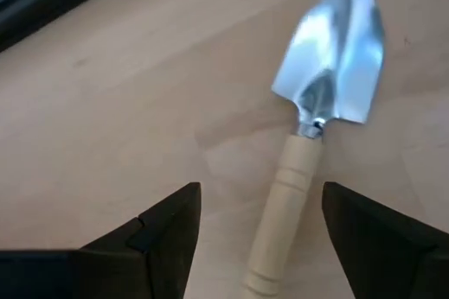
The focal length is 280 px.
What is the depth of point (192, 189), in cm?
9.7
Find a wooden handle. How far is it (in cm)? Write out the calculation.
Location: (299, 160)
Edges: (263, 214), (297, 224)
Apparent size = √((297 - 263)² + (224 - 214)²) = 35 px
True size ≈ 1.8 cm
Depth = focal length · true size / apparent size = 280 · 1.8 / 35 = 14.4 cm
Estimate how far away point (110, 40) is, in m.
0.192
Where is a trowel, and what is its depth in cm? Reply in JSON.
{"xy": [329, 73], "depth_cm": 13.8}
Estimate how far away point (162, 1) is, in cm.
18.0
